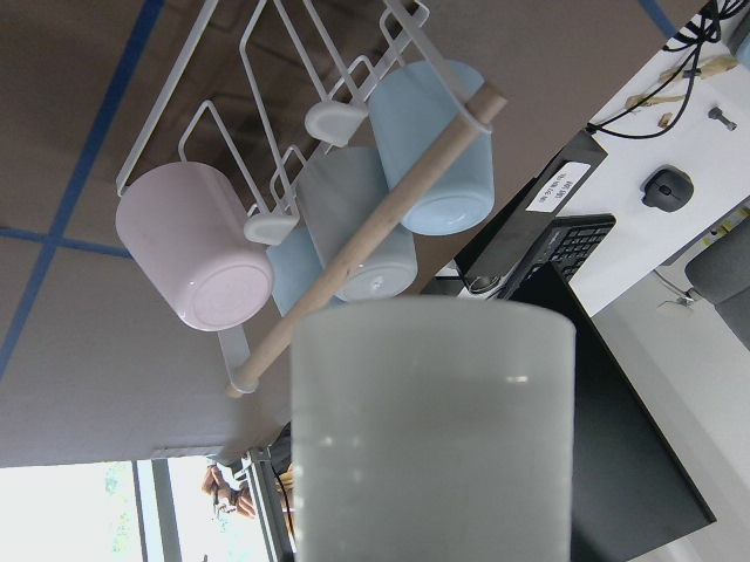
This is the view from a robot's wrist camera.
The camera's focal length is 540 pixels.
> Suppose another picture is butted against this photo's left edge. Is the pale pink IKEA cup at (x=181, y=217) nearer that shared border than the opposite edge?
Yes
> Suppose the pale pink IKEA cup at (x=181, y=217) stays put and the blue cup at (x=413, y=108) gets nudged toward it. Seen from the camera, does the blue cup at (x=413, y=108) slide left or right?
Left
